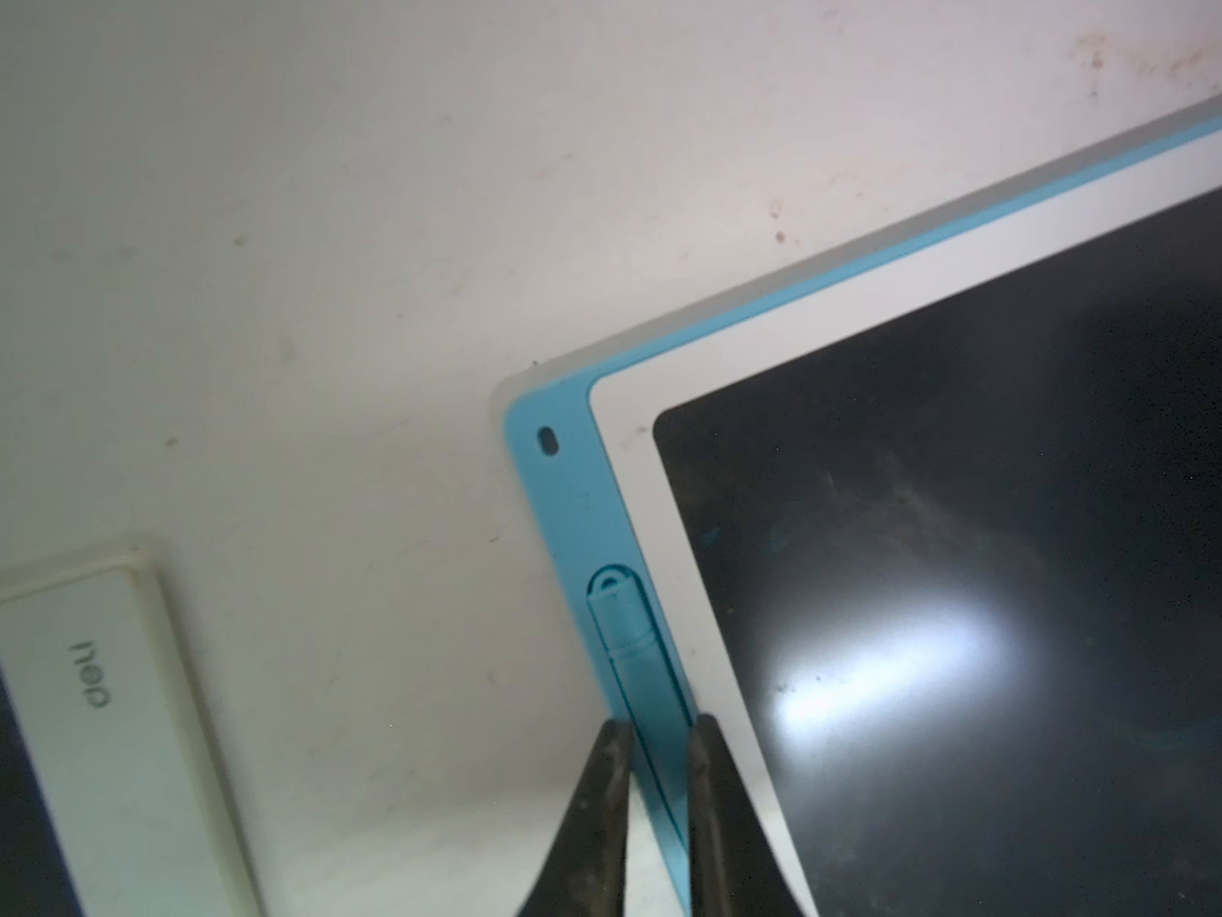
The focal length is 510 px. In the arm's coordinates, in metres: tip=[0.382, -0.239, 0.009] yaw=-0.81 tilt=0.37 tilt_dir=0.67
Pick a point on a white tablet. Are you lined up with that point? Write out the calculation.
White tablet: pixel (987, 494)
Going straight down, the gripper lands at: (661, 742)
Gap right in the picture ≈ 0.059 m
Gap up in the picture ≈ 0.043 m
Picture right, in the arm's axes = (cos(yaw), sin(yaw)) = (cos(-0.81), sin(-0.81)) = (0.689, -0.724)
Picture up, in the arm's axes = (-sin(yaw), cos(yaw)) = (0.724, 0.689)
Move = gap right × picture right + gap up × picture up = 0.059 × (0.689, -0.724) + 0.043 × (0.724, 0.689) = (0.072, -0.013) m
New position = tip + move = (0.382, -0.239) + (0.072, -0.013) = (0.454, -0.252) m
Length of the move = √(0.072² + (-0.013)²) = 0.073 m
Lined up (within 0.02 m)? 0.073 ≥ 0.02, so no
